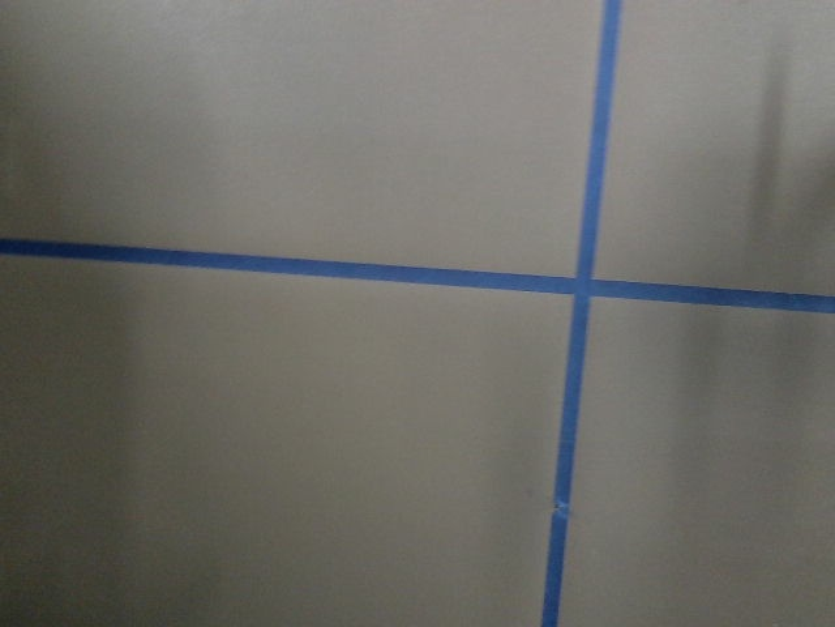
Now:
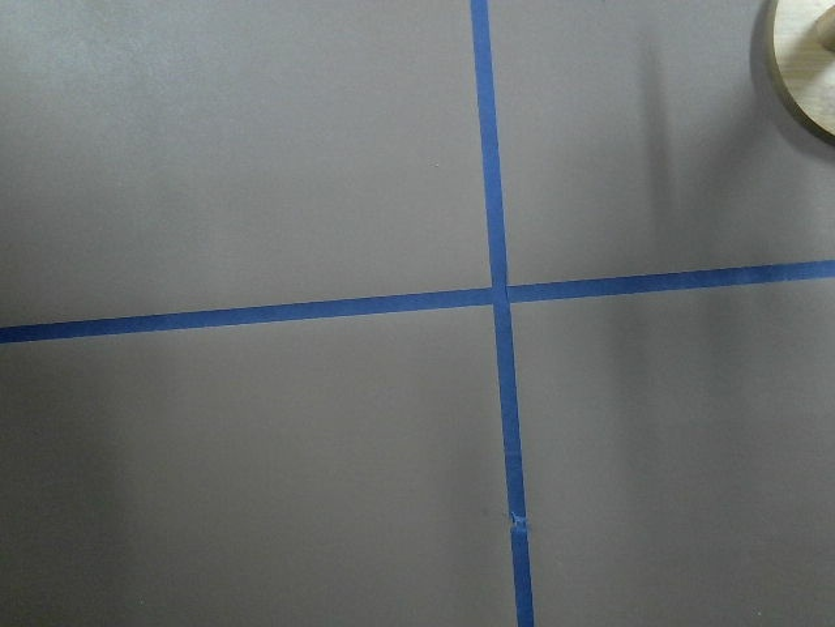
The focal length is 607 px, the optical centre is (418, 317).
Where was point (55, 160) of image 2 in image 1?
[152, 80]
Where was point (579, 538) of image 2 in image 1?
[618, 529]
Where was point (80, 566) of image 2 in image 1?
[131, 484]
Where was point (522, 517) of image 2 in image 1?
[565, 504]
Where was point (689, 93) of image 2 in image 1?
[809, 112]
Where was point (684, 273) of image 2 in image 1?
[768, 293]
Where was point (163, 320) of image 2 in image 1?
[243, 260]
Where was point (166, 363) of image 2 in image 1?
[240, 303]
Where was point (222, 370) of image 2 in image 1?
[295, 318]
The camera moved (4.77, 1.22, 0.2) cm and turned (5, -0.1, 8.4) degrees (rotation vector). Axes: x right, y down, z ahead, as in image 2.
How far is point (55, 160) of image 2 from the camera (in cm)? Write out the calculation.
In image 1: (152, 80)
Lens distortion: small
Corrected for the turn = (152, 80) rotated by (-5, 0.1, -8.4) degrees = (133, 179)
Shift in x = 133 - 55 = 78 px
Pixels from centre = 133 - 418 = -285 px
Depth = (focal length × move right - pixels from centre × move ahead) / shift = (607 × 4.77 - (-285) × 0.2) / 78 = (2895.39 - (-57)) / 78 = 2952.39 / 78 = 37.9 cm
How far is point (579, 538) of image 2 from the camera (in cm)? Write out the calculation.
In image 1: (618, 529)
Lens distortion: small
Corrected for the turn = (618, 529) rotated by (-5, 0.1, -8.4) degrees = (660, 557)
Shift in x = 660 - 579 = 81 px
Pixels from centre = 660 - 418 = 242 px
Depth = (focal length × move right - pixels from centre × move ahead) / shift = (607 × 4.77 - 242 × 0.2) / 81 = (2895.39 - 48.4) / 81 = 2846.99 / 81 = 35.1 cm
